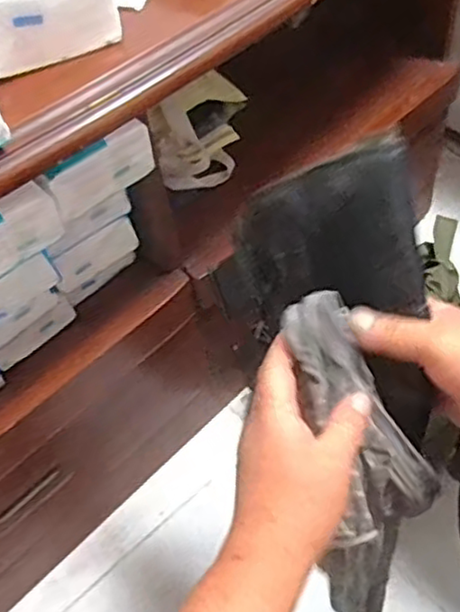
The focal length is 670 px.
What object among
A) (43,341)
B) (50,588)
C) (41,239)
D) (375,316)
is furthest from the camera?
(50,588)

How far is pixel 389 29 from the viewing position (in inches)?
34.03

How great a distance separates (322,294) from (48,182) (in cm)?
21.8

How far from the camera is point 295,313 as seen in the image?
1.325ft

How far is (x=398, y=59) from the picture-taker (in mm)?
890

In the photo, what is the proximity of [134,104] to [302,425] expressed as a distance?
0.258 meters

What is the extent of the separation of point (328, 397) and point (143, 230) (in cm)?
35.7

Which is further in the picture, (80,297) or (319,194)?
(80,297)

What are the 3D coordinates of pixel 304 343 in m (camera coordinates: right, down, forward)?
(0.044, 0.022, 0.397)

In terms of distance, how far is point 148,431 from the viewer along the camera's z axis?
0.897 m

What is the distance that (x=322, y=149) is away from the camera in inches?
36.66

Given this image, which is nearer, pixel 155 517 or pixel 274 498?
pixel 274 498

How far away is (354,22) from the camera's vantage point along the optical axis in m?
0.869

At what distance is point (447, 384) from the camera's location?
1.228 ft

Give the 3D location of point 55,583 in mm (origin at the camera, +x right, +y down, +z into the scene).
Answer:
(-200, 319, 811)

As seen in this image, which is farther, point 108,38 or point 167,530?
point 167,530

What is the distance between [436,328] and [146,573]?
571 mm

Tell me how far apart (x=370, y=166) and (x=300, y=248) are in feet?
0.247

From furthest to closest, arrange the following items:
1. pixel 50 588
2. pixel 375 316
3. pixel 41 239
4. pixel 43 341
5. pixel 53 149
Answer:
pixel 50 588
pixel 43 341
pixel 41 239
pixel 53 149
pixel 375 316

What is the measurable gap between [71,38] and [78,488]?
23.86 inches

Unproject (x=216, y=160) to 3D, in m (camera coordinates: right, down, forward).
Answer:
(-0.015, -0.169, 0.778)

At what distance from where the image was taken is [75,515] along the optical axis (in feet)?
2.916

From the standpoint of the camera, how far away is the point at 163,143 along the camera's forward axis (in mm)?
775
